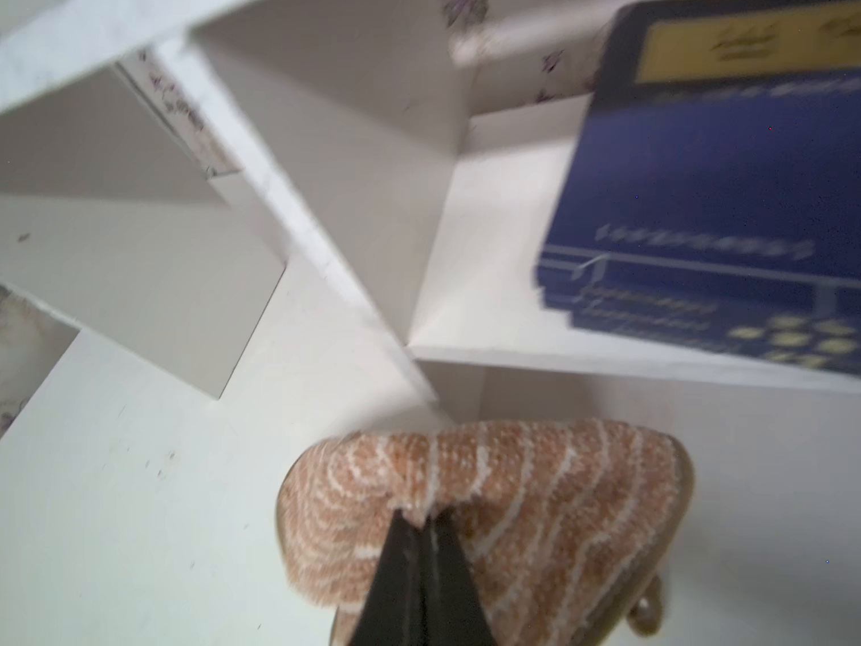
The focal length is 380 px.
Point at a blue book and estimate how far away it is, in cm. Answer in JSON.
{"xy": [765, 202], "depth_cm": 10.8}
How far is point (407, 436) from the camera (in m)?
0.092
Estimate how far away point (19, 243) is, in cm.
23.5
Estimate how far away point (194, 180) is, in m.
0.340
